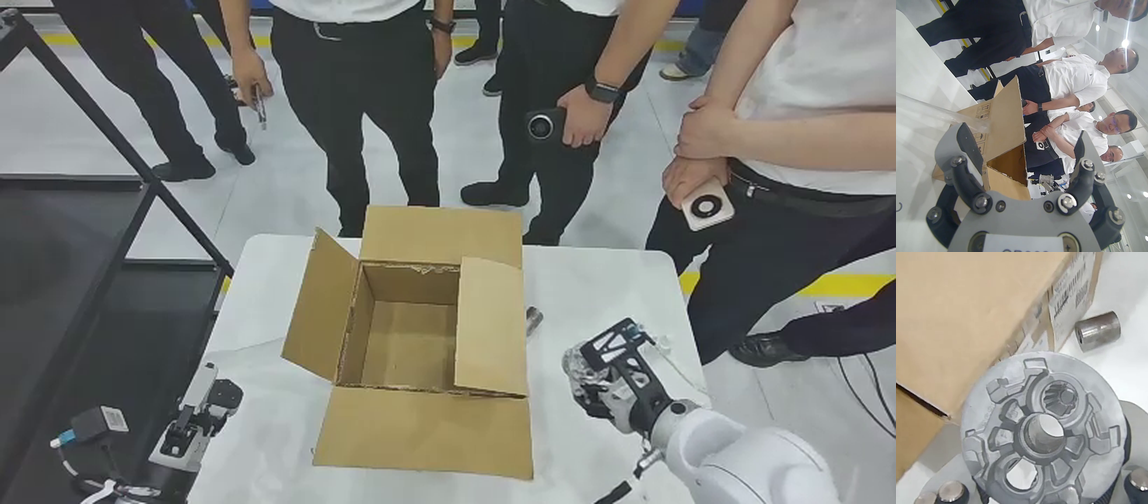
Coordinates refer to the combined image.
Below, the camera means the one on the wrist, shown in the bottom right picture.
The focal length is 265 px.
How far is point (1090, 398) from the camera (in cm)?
9.0
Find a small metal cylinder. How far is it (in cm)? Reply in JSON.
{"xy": [1096, 333], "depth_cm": 33.4}
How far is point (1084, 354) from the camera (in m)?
0.36
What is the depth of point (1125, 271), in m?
0.38
